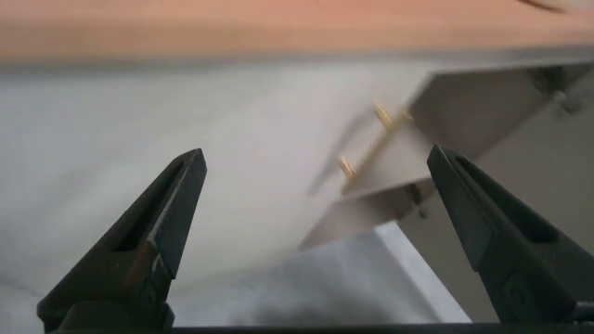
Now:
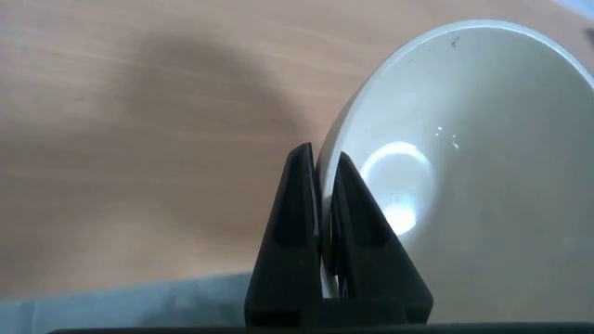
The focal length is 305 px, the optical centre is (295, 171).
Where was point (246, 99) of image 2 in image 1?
out of view
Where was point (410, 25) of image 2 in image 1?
out of view
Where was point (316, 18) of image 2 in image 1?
out of view
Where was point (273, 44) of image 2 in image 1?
out of view
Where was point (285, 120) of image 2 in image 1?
out of view
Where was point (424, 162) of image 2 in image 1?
out of view
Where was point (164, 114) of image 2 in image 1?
out of view
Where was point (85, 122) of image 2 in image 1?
out of view
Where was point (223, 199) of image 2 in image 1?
out of view
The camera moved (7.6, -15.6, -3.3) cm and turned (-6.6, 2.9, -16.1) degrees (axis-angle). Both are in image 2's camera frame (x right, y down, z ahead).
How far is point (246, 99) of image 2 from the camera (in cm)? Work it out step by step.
Match in image 1: out of view, so can't triangulate
Depth by eye ~ 22.4 cm
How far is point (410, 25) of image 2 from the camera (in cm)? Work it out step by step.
Match in image 1: out of view, so can't triangulate
Depth by eye ~ 39.6 cm
